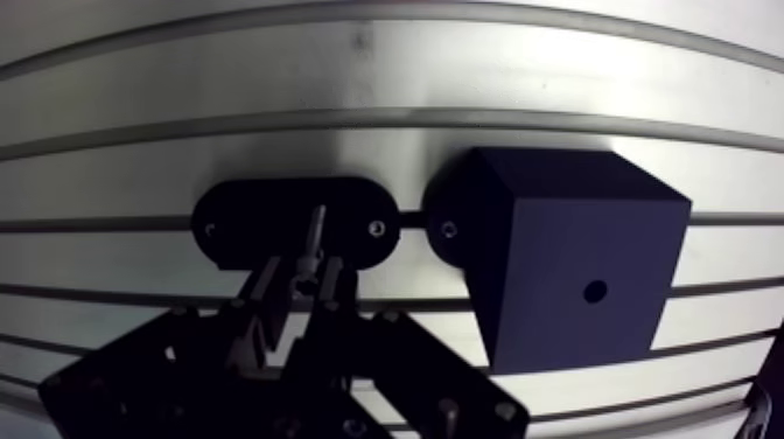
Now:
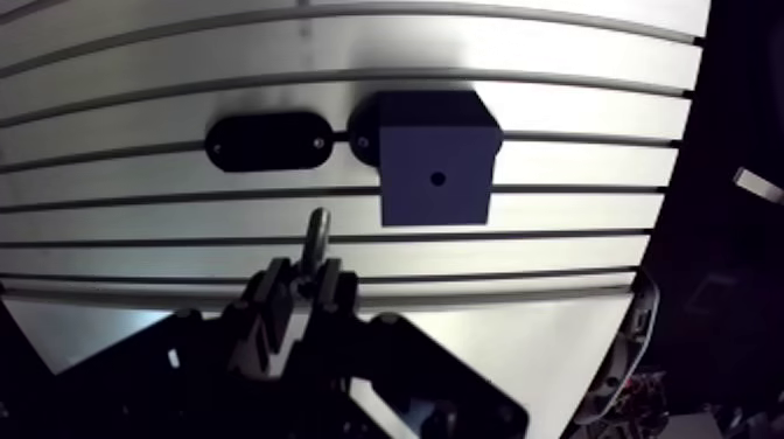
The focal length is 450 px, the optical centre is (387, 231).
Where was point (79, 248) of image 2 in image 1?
[30, 347]
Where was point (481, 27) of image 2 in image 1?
[621, 54]
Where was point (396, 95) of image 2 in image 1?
[505, 152]
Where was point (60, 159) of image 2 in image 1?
[2, 224]
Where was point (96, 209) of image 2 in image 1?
[46, 301]
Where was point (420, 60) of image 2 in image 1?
[539, 99]
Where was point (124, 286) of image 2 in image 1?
hidden
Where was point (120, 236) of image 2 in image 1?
[78, 342]
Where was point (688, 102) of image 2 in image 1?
out of view
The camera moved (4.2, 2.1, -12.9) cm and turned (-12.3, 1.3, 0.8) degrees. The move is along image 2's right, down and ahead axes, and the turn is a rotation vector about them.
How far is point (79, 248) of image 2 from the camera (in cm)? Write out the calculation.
Match in image 1: (30, 347)
Lens distortion: too large to triangulate
Depth by eye ≈ 40.3 cm
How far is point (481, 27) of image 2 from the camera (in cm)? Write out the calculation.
Match in image 1: (621, 54)
Lens distortion: too large to triangulate
Depth by eye ≈ 29.4 cm
